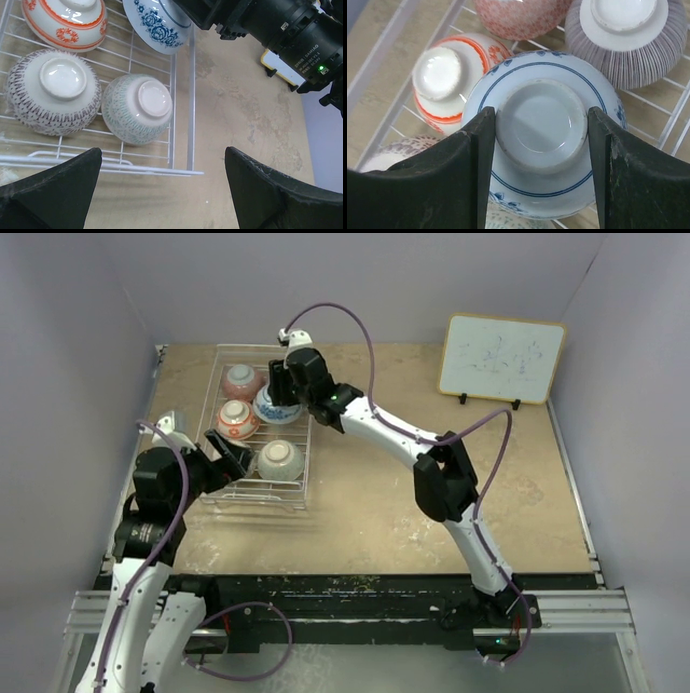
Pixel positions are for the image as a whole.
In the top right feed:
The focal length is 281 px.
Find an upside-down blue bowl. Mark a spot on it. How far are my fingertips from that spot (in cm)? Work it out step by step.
Where the fingertips would meet: at (542, 112), depth ~ 15.0 cm
Upside-down blue bowl: at (544, 133), depth ~ 14.9 cm
Forward = object depth - fingertip depth = 14.9 - 15.0 = -0.1 cm
Right of the fingertips ~ 0.1 cm
Down from the fingertips ~ 1.1 cm
Straight-line distance = sqrt(forward**2 + right**2 + down**2) = sqrt((-0.1)**2 + 0.1**2 + 1.1**2) = 1.1 cm
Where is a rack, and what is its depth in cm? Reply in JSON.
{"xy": [405, 7], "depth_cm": 26.5}
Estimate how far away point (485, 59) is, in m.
0.25
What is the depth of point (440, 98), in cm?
23.5
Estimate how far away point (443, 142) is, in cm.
9.7
